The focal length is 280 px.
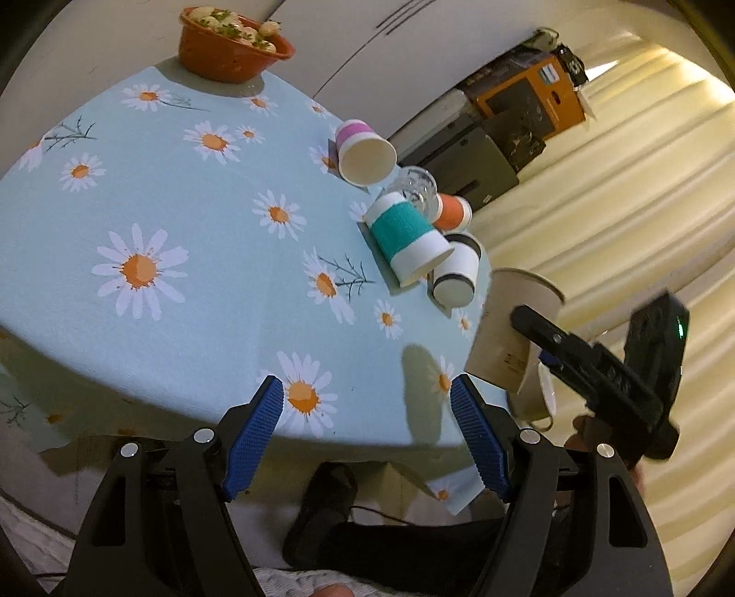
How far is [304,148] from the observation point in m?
0.310

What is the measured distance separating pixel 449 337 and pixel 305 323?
0.710 ft

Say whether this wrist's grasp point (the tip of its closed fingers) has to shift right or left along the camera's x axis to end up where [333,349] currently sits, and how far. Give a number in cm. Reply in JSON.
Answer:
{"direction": "left", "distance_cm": 2.7}

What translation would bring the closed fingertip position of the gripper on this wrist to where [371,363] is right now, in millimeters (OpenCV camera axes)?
(3, 14, 108)

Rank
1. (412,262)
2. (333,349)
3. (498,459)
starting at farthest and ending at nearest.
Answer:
(412,262)
(333,349)
(498,459)

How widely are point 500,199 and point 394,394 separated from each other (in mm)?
1331

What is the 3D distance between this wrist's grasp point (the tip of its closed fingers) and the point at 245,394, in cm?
7.7

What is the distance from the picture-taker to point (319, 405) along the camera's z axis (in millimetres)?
185

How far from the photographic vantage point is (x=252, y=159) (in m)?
0.235

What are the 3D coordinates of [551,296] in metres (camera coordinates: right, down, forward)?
(0.138, -0.008, 0.182)

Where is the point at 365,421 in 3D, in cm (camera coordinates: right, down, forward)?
(-0.3, 8.8, 20.6)

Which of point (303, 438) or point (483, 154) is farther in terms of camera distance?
point (483, 154)

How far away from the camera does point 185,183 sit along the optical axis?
171 millimetres

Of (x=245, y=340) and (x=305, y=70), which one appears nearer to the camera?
(x=245, y=340)

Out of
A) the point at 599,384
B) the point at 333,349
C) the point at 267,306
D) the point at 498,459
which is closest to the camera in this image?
the point at 498,459

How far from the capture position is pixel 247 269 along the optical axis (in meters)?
0.189

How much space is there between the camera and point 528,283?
7.40 inches

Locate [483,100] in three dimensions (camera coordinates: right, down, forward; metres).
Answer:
(0.552, -0.995, 1.020)

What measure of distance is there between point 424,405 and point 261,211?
235 millimetres

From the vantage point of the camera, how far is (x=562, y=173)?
1.010 metres

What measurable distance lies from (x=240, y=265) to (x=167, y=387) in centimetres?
10.0

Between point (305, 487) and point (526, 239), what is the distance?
1245 millimetres

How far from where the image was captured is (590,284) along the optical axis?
82.8cm

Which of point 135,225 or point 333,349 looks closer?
point 135,225

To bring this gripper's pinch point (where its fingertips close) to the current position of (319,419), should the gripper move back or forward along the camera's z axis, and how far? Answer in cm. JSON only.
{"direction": "forward", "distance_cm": 4.7}

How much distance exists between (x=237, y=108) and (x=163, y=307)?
264 mm

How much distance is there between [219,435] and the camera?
2.93 inches
